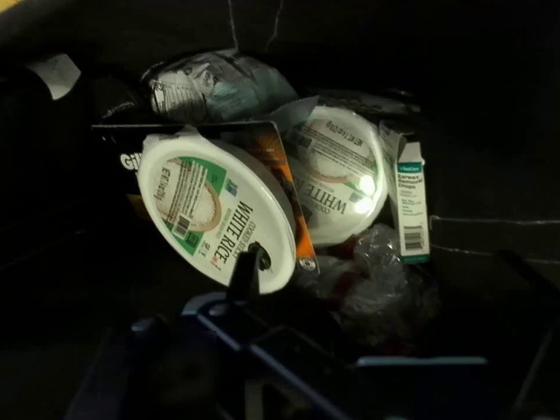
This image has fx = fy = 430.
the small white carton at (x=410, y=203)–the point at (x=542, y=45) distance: 206mm
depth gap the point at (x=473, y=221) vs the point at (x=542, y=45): 130mm
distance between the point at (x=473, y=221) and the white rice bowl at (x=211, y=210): 196mm
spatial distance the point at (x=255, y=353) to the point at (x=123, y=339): 35mm
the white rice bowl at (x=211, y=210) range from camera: 329mm
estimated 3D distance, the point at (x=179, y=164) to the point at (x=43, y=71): 105mm
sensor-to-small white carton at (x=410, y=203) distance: 376mm
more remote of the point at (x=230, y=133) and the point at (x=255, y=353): the point at (x=230, y=133)
